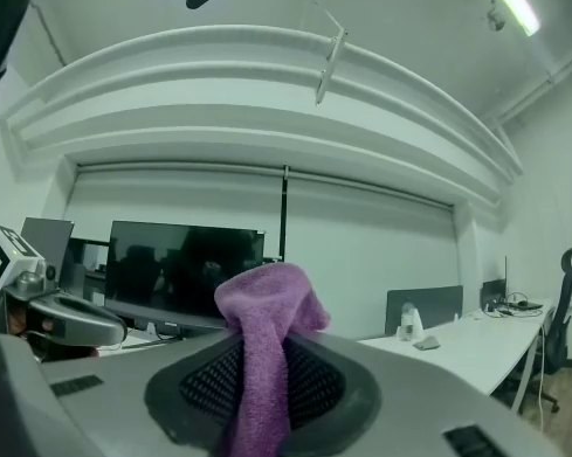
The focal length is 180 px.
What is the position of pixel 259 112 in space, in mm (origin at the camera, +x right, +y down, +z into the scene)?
(-149, -691, 945)

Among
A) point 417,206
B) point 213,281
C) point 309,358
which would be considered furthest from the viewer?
point 417,206

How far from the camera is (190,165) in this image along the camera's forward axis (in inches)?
40.50

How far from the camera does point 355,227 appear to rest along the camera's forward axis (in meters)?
1.19

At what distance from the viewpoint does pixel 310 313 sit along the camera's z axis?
10.6 cm

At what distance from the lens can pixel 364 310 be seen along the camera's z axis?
1054mm

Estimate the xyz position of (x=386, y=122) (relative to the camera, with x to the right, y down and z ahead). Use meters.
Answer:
(0.744, -0.779, 1.119)

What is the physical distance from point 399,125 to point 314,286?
1.34 meters

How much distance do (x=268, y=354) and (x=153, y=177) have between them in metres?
1.33

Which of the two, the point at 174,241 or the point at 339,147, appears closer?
the point at 174,241

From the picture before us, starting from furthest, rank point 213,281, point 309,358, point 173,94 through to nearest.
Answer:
point 173,94, point 213,281, point 309,358

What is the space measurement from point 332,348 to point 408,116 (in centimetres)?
135.4

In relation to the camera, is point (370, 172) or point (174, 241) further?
point (370, 172)

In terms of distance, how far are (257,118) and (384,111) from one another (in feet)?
2.98

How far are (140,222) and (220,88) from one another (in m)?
0.85

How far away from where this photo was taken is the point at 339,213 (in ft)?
3.91

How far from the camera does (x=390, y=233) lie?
123.9 cm

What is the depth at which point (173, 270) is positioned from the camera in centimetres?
52.3

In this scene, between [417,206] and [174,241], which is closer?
[174,241]

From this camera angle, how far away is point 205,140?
0.91 meters

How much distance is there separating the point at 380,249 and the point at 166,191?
150.6 cm

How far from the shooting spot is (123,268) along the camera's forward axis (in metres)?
0.48

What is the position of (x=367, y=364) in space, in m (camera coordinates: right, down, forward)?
(0.033, 0.052, 0.056)
